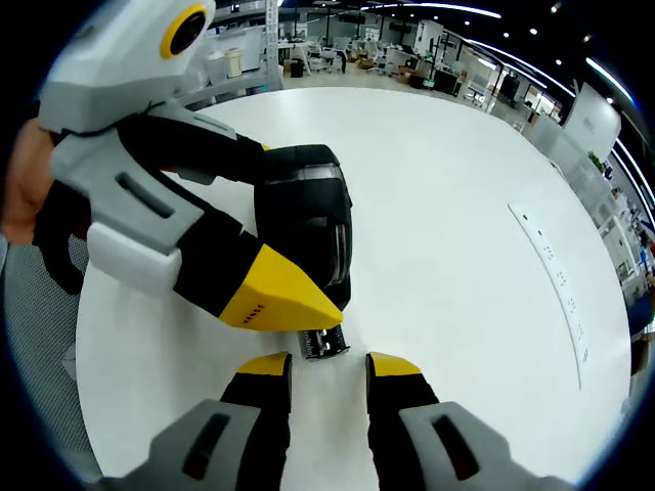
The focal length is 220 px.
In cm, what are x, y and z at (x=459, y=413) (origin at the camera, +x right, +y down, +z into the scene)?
(4.1, 5.2, 4.6)

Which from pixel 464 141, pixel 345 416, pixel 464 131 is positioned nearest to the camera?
pixel 345 416

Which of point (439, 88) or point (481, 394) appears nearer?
point (481, 394)

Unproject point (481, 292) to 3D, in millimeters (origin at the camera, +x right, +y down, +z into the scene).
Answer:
(131, 35, 154)

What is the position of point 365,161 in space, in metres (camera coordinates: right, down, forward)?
(0.041, -0.108, 0.237)

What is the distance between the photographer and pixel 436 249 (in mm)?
176

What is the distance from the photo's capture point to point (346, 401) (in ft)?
0.365

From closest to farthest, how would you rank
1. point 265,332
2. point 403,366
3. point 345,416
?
1. point 403,366
2. point 345,416
3. point 265,332

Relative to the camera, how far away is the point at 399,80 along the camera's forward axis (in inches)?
125.63

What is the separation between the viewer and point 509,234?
7.64 inches

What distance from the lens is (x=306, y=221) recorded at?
0.284 feet

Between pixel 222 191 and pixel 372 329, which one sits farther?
pixel 222 191

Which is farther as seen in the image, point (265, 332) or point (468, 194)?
point (468, 194)

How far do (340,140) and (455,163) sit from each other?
17.2 centimetres

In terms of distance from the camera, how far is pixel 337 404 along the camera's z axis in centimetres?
11.0

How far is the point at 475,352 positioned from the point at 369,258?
4.56 inches

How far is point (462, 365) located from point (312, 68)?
484.9 cm

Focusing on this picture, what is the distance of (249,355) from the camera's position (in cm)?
12.3

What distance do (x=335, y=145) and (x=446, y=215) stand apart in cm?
16.0

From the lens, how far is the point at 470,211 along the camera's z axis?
0.678ft

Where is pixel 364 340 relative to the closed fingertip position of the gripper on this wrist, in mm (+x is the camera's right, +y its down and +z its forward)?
(18, -4, 8)

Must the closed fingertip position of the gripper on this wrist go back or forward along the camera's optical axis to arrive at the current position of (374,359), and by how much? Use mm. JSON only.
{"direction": "back", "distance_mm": 30}

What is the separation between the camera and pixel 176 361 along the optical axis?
0.112 m

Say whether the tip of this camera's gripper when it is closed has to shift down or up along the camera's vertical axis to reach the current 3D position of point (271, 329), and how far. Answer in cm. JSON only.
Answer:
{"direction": "up", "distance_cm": 3.2}

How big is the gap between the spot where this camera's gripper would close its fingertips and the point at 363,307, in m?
0.036

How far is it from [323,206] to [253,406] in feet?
0.274

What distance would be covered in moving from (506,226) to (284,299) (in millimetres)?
269
